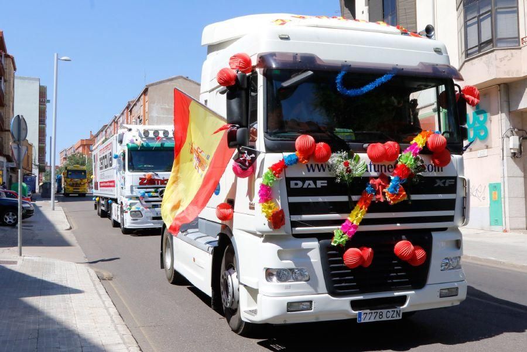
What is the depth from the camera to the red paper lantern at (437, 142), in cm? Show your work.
Opposite edges: (426, 142), (446, 142)
Real size across the line of sight ≈ 21.6 cm
Apparent size = 446 − 426 = 20 px
Focal length ≈ 530 px
Distance = focal length × real size ÷ apparent size = 530 × 21.6 ÷ 20 = 572.4 cm
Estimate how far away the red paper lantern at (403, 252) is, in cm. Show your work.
Opposite edges: (403, 240), (403, 260)
Real size across the line of sight ≈ 21.0 cm
Apparent size = 260 − 240 = 20 px
Distance = focal length × real size ÷ apparent size = 530 × 21.0 ÷ 20 = 556.5 cm
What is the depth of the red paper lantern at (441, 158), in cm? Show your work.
Opposite edges: (432, 161), (450, 154)
Real size across the line of sight ≈ 21.4 cm
Apparent size = √((450 − 432)² + (161 − 154)²) = 19 px
Distance = focal length × real size ÷ apparent size = 530 × 21.4 ÷ 19 = 596.9 cm
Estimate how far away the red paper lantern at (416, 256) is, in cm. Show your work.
Opposite edges: (421, 246), (413, 266)
Real size across the line of sight ≈ 21.5 cm
Apparent size = √((421 − 413)² + (266 − 246)²) = 22 px
Distance = focal length × real size ÷ apparent size = 530 × 21.5 ÷ 22 = 518.0 cm
